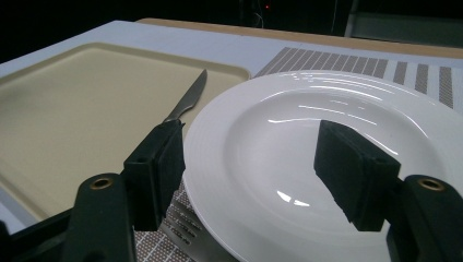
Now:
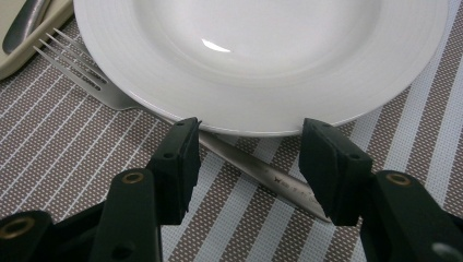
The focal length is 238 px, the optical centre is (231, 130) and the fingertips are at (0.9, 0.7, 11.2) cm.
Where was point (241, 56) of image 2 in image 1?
[321, 209]
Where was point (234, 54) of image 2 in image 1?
[313, 208]
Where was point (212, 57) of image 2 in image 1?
[290, 209]
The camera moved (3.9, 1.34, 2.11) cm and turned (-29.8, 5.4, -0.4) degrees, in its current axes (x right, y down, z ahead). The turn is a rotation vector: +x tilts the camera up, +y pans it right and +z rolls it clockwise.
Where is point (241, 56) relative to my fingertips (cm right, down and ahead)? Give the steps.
Same point in image 1: (321, 209)
Lens distortion: small
Corrected for the turn = (321, 209) rotated by (29.8, -5.4, 0.4) degrees = (293, 82)
Parallax in x = 293 − 241 = 52 px
Pixels from centre = 293 − 231 = 62 px
Depth = (focal length × move right − pixels from centre × move ahead) / parallax = (238 × 3.9 − 62 × 2.11) / 52 = (928.2 − 130.82) / 52 = 797.38 / 52 = 15.3 cm
Right of the camera = (x − centre x) × depth / focal length = (241 − 231) × 15.3 / 238 = 0.6 cm
Down from the camera = (y − centre y) × depth / focal length = (56 − 130) × 15.3 / 238 = -4.8 cm
Offset = (right, down, depth) − fingertips = (0.6, -4.8, 15.3) − (0.9, 0.7, 11.2) = (-0.3, -5.5, 4.1) cm
Between the fingers? no
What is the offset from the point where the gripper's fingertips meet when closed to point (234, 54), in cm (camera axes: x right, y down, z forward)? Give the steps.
Same point in image 1: (313, 208)
Lens distortion: small
Corrected for the turn = (313, 208) rotated by (29.8, -5.4, 0.4) degrees = (286, 81)
Parallax in x = 286 − 234 = 52 px
Pixels from centre = 286 − 231 = 55 px
Depth = (focal length × move right − pixels from centre × move ahead) / parallax = (238 × 3.9 − 55 × 2.11) / 52 = (928.2 − 116.05) / 52 = 812.15 / 52 = 15.6 cm
Right of the camera = (x − centre x) × depth / focal length = (234 − 231) × 15.6 / 238 = 0.2 cm
Down from the camera = (y − centre y) × depth / focal length = (54 − 130) × 15.6 / 238 = -5.0 cm
Offset = (right, down, depth) − fingertips = (0.2, -5.0, 15.6) − (0.9, 0.7, 11.2) = (-0.7, -5.7, 4.4) cm
Between the fingers? no
